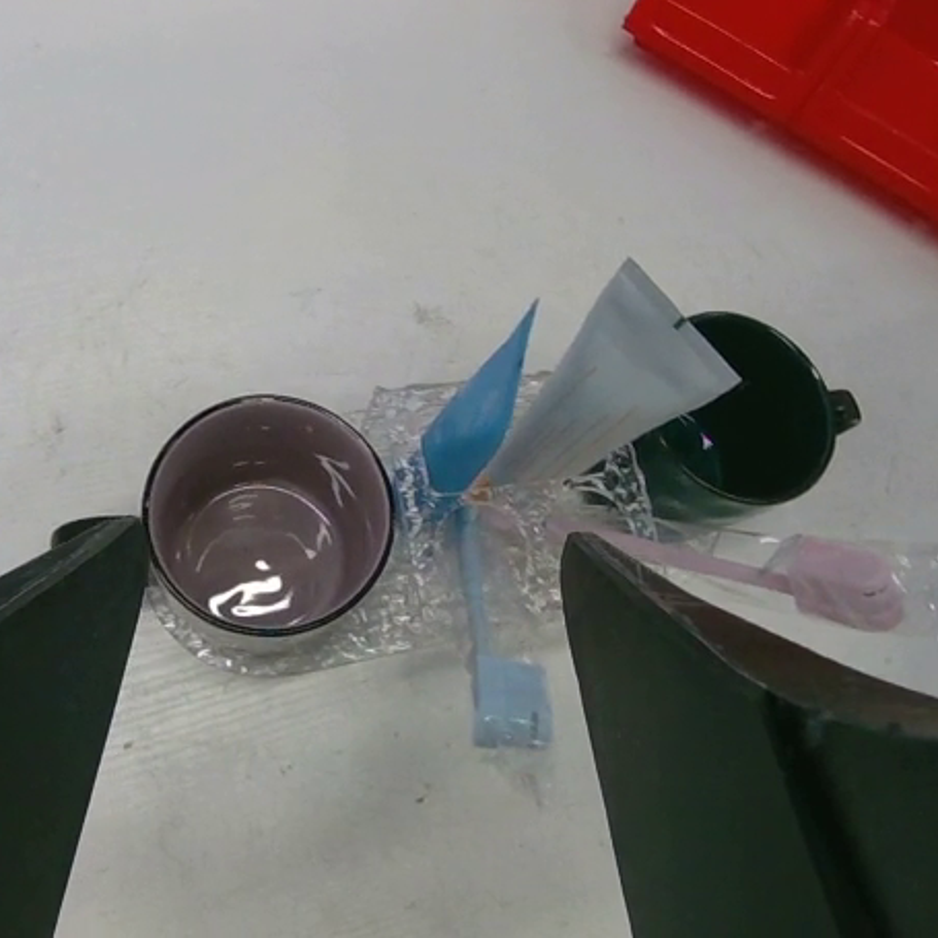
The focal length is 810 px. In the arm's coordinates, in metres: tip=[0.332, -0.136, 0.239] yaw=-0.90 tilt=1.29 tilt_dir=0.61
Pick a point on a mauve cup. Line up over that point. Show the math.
Mauve cup: at (269, 504)
Going straight down, the gripper lands at: (270, 686)
Offset right in the image ≈ -0.007 m
Offset up in the image ≈ 0.077 m
Image right, in the arm's axes = (cos(yaw), sin(yaw)) = (cos(-0.90), sin(-0.90)) = (0.622, -0.783)
Image up, in the arm's axes = (-sin(yaw), cos(yaw)) = (0.783, 0.622)
Move = offset right × image right + offset up × image up = -0.007 × (0.622, -0.783) + 0.077 × (0.783, 0.622) = (0.056, 0.053) m
Goal = tip + move = (0.332, -0.136) + (0.056, 0.053) = (0.388, -0.083) m
Length of the move = √(0.056² + 0.053²) = 0.077 m
Lined up already (within 0.02 m)? 0.077 ≥ 0.02, so no
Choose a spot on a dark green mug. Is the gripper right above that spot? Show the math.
Dark green mug: at (737, 458)
Going straight down, the gripper lands at: (270, 686)
Offset right in the image ≈ 0.221 m
Offset up in the image ≈ 0.112 m
Image right, in the arm's axes = (cos(yaw), sin(yaw)) = (cos(-0.90), sin(-0.90)) = (0.622, -0.783)
Image up, in the arm's axes = (-sin(yaw), cos(yaw)) = (0.783, 0.622)
Move = offset right × image right + offset up × image up = 0.221 × (0.622, -0.783) + 0.112 × (0.783, 0.622) = (0.225, -0.103) m
Goal = tip + move = (0.332, -0.136) + (0.225, -0.103) = (0.557, -0.239) m
Length of the move = √(0.225² + (-0.103)²) = 0.247 m
Lined up (within 0.02 m)? 0.247 ≥ 0.02, so no
